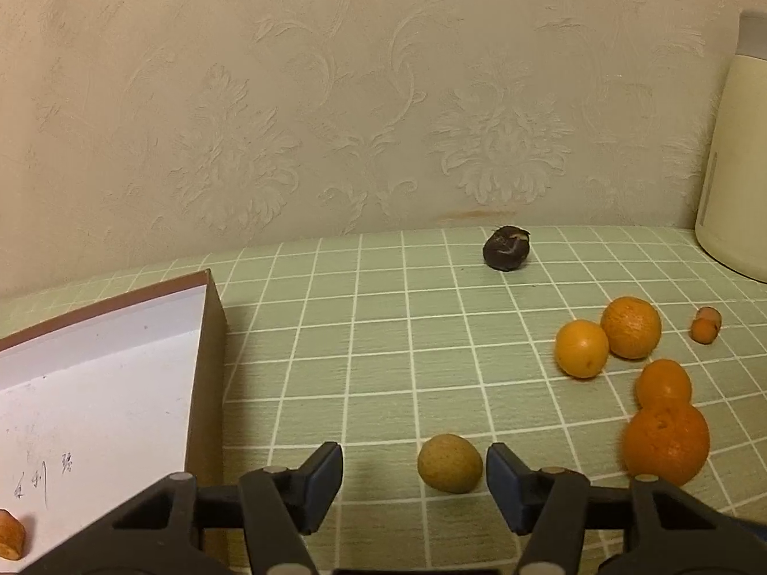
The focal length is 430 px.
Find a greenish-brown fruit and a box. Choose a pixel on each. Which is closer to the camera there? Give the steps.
Greenish-brown fruit: at (449, 462), depth ≈ 17.4 cm
Box: at (204, 374), depth ≈ 20.1 cm
Compare the depths: 17.4 < 20.1
Answer: greenish-brown fruit
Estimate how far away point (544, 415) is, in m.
0.22
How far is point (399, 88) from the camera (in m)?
0.33
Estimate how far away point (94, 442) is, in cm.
20.2
